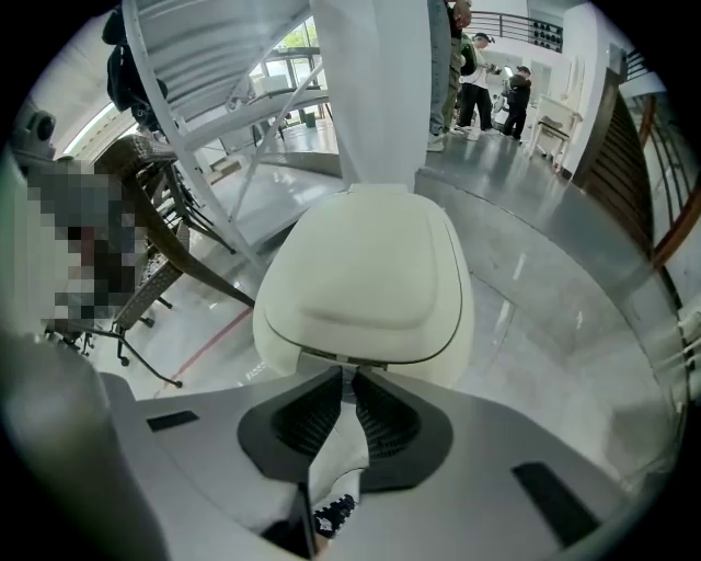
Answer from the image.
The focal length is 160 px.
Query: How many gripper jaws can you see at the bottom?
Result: Two
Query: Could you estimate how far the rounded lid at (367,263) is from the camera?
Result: The rounded lid at (367,263) has a depth from the camera of 148 millimetres.
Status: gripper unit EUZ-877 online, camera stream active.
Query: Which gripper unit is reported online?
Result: The gripper unit online is EUZ-877.
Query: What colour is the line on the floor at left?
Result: Red
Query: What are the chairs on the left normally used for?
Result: They're normally used for sitting on.
